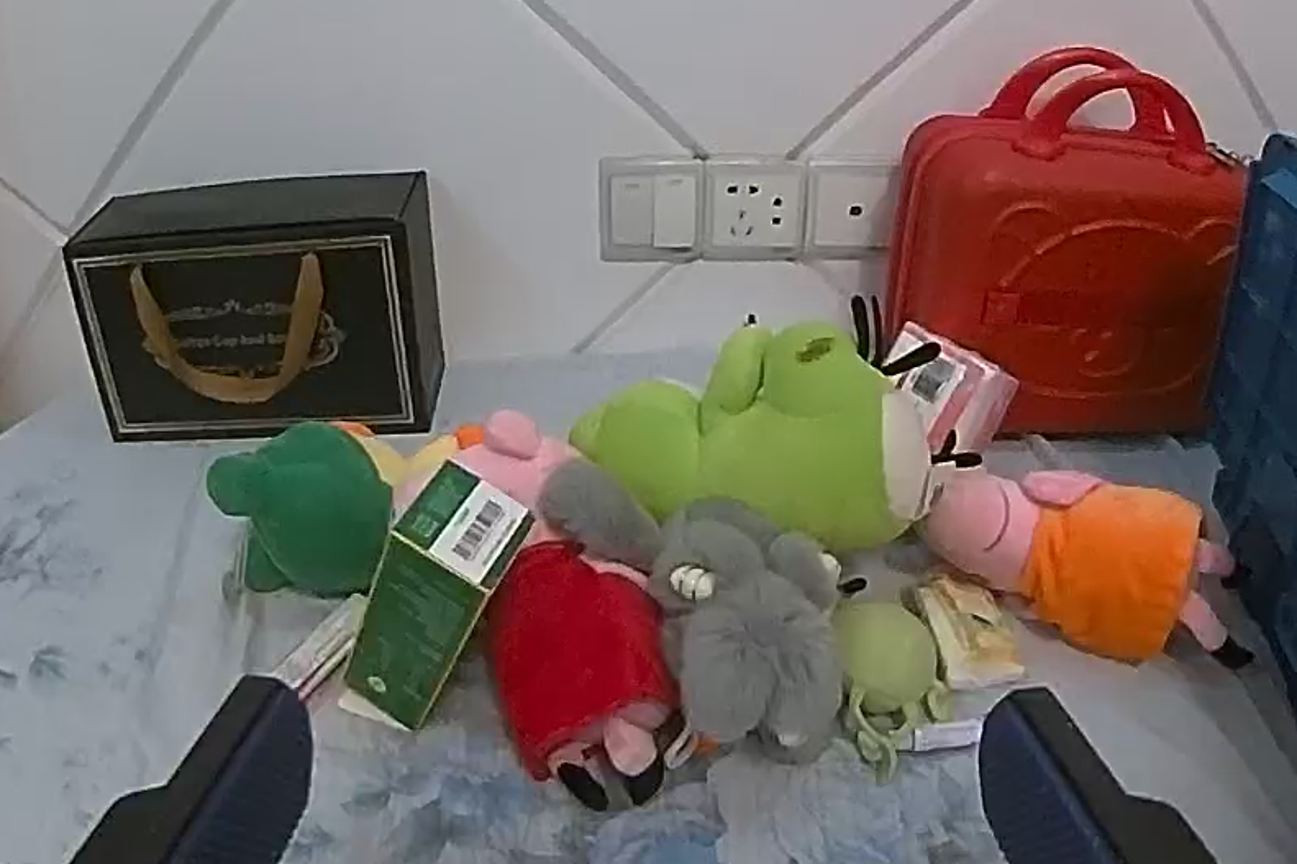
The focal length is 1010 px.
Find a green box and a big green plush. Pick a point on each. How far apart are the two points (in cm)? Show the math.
Green box: pixel (436, 594), depth ≈ 47.7 cm
Big green plush: pixel (774, 438), depth ≈ 51.0 cm
Offset in the image plane ≈ 18.3 cm
Depth offset = 51.0 − 47.7 = 3.3 cm
Distance = √(offset in the image plane² + depth offset²) = √(18.3² + 3.3²) = 18.6 cm
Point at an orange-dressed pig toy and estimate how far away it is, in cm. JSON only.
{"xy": [1091, 553], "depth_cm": 52.4}
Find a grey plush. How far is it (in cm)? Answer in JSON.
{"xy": [746, 627], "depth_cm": 46.5}
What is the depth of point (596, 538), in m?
0.50
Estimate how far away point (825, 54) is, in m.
0.74
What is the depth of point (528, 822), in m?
0.49
